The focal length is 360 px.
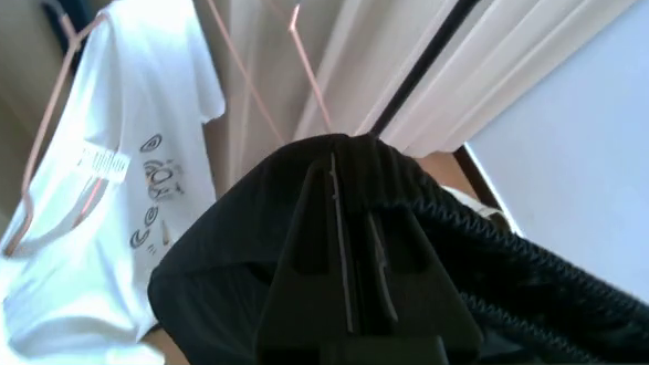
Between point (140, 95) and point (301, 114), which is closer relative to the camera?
point (140, 95)

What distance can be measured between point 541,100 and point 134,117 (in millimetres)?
1418

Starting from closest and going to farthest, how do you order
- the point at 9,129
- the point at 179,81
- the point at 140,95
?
the point at 140,95
the point at 179,81
the point at 9,129

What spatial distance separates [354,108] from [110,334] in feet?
2.53

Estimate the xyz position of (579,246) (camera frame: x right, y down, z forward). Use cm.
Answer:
(96.9, 24.1, 137.7)

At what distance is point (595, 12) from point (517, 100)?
0.42 m

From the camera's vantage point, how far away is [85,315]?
343 mm

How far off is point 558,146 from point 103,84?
148.0cm

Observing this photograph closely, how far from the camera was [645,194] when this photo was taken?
3.770ft

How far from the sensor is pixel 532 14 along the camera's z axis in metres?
0.89

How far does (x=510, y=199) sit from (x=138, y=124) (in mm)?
1575

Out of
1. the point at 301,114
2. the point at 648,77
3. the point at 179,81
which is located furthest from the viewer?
the point at 648,77

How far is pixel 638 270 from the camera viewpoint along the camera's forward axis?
4.021 feet

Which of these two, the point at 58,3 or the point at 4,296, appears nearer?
the point at 4,296

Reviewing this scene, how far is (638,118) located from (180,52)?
1.32 metres

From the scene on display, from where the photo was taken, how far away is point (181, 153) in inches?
22.68

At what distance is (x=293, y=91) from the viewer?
0.80m

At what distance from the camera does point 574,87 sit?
124.1 cm

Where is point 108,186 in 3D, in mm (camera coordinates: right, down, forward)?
(-213, 4, 352)

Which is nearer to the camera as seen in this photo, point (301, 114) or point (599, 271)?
point (301, 114)

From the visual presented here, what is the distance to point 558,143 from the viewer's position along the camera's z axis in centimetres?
134.1

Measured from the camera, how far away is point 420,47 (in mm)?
819

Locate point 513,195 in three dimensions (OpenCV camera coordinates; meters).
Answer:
(0.818, 0.054, 1.575)
